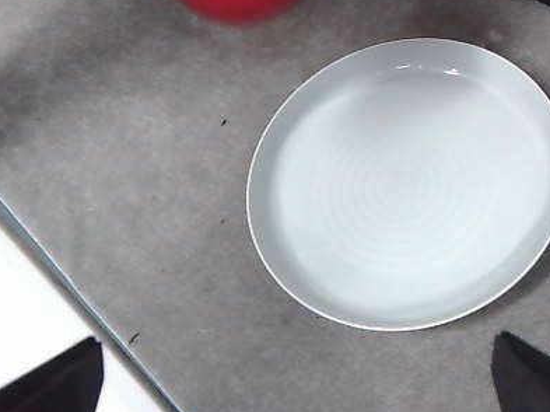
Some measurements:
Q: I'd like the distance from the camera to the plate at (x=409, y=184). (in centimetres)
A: 37.1 centimeters.
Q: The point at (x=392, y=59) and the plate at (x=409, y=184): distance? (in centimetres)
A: 8.6 centimeters.
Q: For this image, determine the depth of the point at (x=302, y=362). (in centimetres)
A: 35.6 centimeters.
